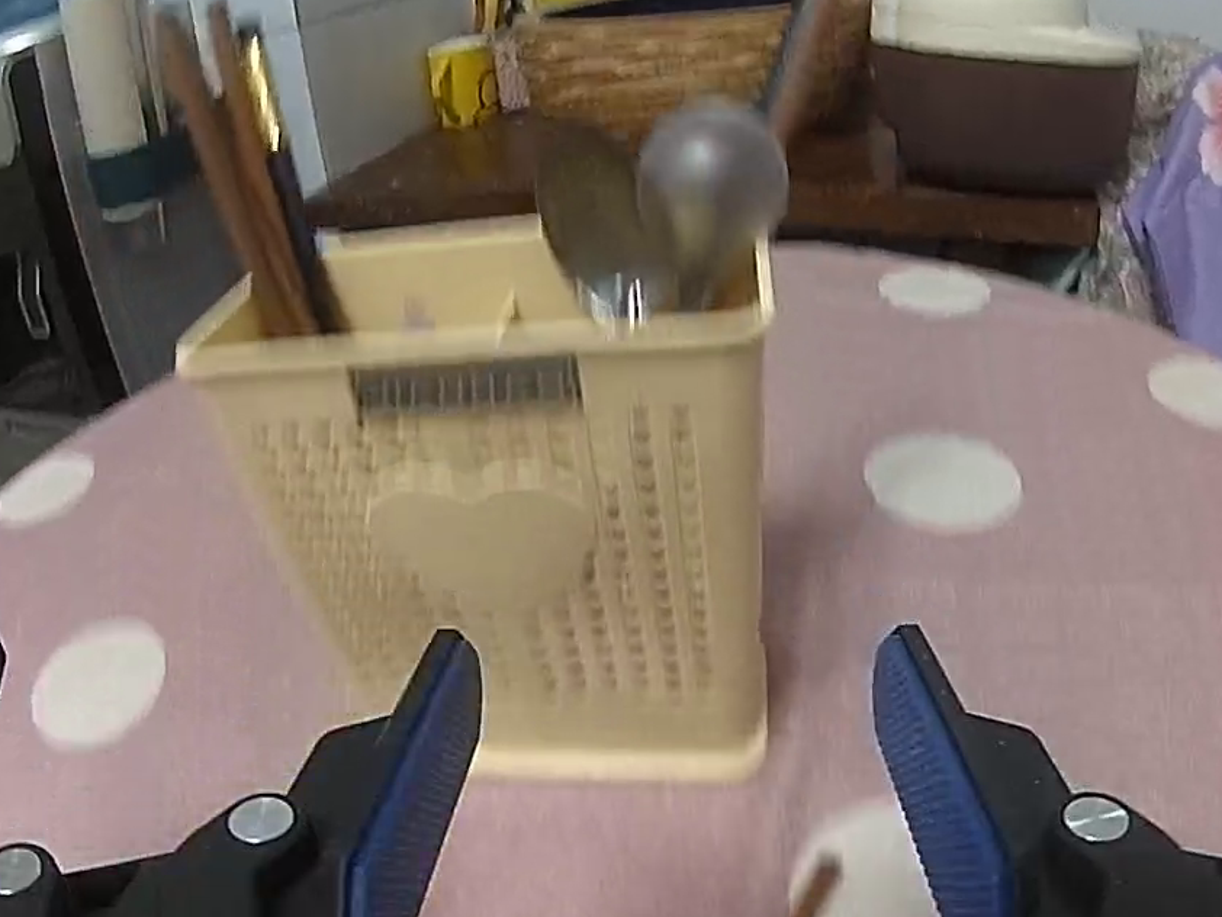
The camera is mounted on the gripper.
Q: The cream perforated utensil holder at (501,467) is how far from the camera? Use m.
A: The camera is 0.202 m from the cream perforated utensil holder at (501,467).
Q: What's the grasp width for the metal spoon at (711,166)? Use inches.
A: Around 1.3 in, I'd say.
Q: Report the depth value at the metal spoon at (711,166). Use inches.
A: Somewhere near 8.3 in.
